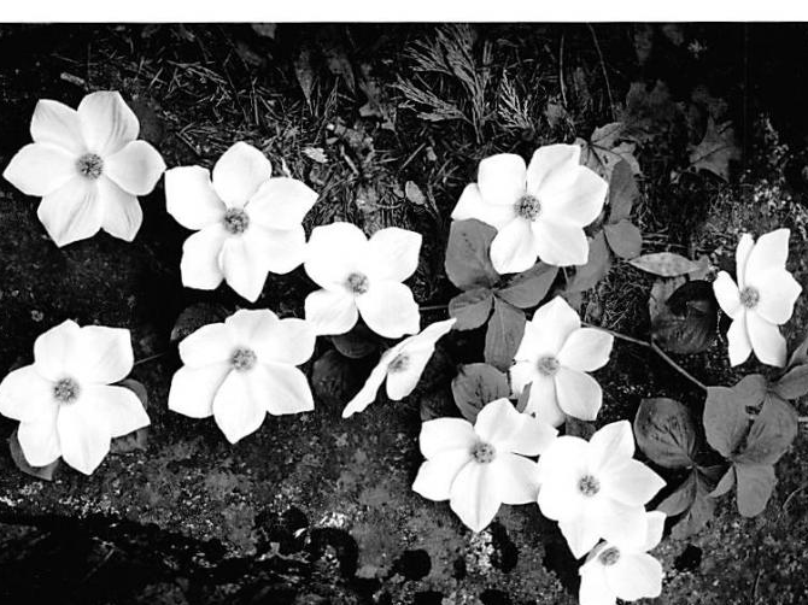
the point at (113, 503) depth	1159 mm.
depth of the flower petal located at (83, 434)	1117 mm.
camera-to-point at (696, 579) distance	1212 mm.
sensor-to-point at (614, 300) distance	1183 mm.
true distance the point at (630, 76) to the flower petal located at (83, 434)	540 mm.
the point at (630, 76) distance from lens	1168 mm.
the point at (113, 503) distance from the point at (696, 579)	506 mm.
